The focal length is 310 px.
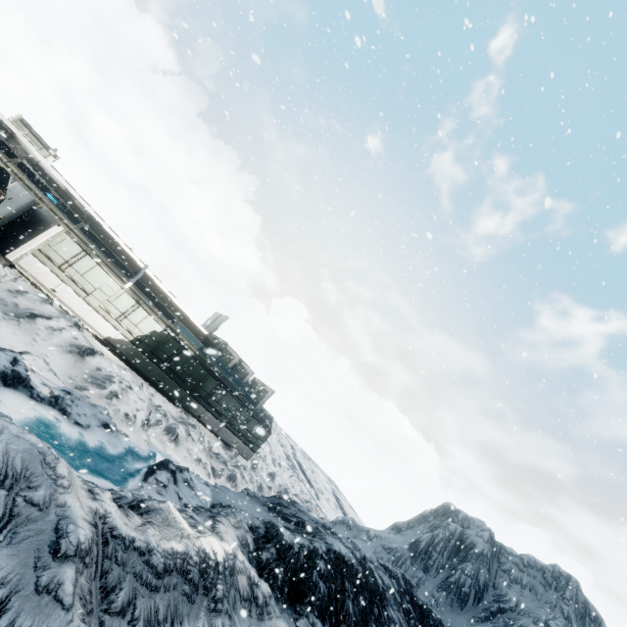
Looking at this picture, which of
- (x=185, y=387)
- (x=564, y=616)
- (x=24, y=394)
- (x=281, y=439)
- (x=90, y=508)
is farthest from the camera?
(x=281, y=439)

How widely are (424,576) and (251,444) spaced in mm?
17686

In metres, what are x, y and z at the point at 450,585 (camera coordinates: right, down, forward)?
(10.49, 20.87, 24.06)

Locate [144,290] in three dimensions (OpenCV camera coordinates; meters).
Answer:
(-12.78, -1.74, 23.70)

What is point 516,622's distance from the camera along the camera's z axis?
20359 millimetres

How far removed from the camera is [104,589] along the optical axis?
160 inches

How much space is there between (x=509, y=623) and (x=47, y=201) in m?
36.9

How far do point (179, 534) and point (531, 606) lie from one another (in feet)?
103

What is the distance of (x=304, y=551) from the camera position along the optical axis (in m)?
11.3

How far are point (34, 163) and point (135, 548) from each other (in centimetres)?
2030

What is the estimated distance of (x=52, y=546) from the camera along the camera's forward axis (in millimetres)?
3605

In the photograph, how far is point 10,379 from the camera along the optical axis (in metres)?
8.37

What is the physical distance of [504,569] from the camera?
1029 inches

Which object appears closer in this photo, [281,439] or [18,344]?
[18,344]

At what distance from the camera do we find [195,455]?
52.7ft

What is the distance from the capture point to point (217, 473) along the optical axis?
55.4 feet

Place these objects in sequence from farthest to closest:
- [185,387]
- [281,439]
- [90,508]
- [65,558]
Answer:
[281,439] > [185,387] > [90,508] > [65,558]

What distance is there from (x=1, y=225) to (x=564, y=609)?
4341 centimetres

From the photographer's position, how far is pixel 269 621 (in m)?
7.30

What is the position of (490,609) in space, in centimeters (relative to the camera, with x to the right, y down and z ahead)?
(1283, 2151, 2275)

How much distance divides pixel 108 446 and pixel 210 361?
9.87 metres

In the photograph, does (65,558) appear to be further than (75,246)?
No

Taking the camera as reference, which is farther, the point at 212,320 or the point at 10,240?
the point at 212,320
